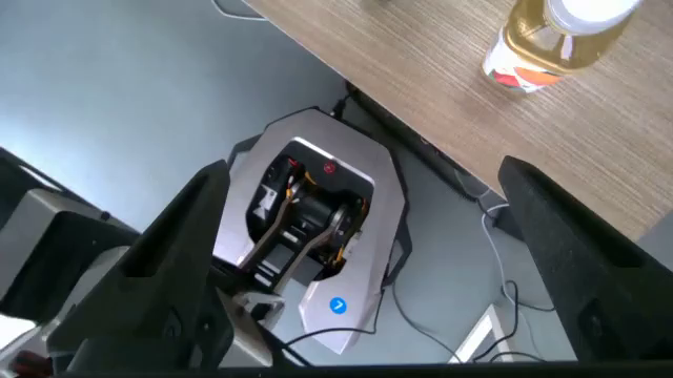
**Say the depth of the spot at pixel (461,225). Measure in centimetres. Round it.**
about 109 centimeters

**which one closer to camera, the spot at pixel (585,299) or the spot at pixel (444,19)?**
the spot at pixel (585,299)

**Checking: how far is the spot at pixel (269,56) from the spot at pixel (381,322) (centimetres)? Round it.**
about 99 centimeters

**Of the spot at pixel (269,56) and the spot at pixel (135,141), which is a longer way from the camera?**
the spot at pixel (135,141)

**Looking at this photo, is the spot at pixel (643,59) farther from the camera than the spot at pixel (381,322)?**
no

